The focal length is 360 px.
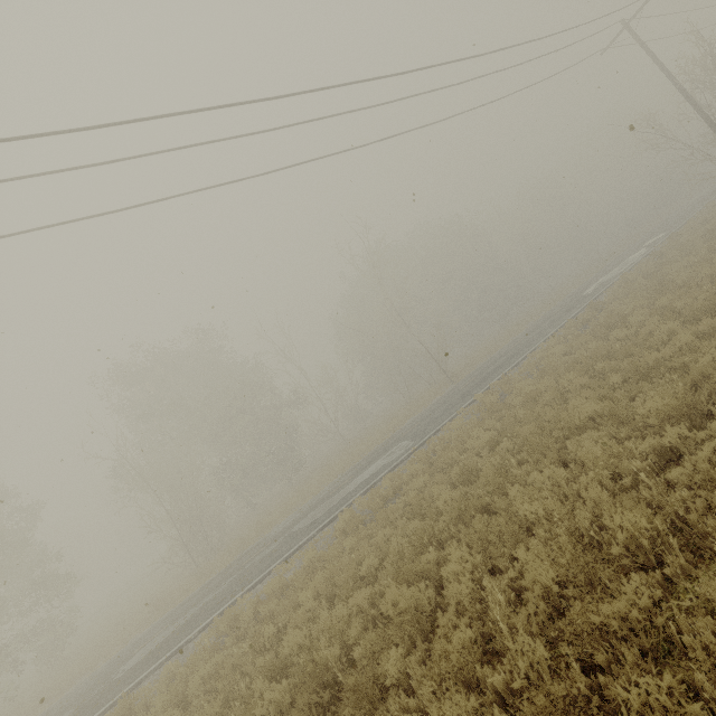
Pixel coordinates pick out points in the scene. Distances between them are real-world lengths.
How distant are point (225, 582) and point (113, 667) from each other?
203 inches

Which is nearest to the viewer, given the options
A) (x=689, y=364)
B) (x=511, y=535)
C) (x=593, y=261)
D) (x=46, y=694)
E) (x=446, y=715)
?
(x=446, y=715)

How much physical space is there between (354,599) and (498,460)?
14.6 ft

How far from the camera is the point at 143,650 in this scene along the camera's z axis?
45.9ft

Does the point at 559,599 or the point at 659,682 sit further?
the point at 559,599

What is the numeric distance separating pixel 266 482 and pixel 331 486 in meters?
18.9

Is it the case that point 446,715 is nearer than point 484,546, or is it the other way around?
point 446,715

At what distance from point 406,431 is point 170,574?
81.3 ft

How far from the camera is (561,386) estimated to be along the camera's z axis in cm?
1063

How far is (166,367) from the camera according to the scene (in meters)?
29.7

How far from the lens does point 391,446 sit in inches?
766

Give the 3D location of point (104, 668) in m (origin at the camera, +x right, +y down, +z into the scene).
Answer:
(-11.00, 13.48, 15.54)

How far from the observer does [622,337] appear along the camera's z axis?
11.5 m

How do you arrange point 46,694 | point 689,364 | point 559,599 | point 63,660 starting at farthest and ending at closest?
point 63,660, point 46,694, point 689,364, point 559,599

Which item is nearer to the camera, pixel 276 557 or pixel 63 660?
pixel 276 557

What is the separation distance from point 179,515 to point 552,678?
2531cm

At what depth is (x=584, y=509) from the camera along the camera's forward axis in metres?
5.35

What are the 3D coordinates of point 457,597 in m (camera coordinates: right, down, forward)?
(1.51, 3.67, 5.48)

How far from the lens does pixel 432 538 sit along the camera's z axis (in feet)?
24.8
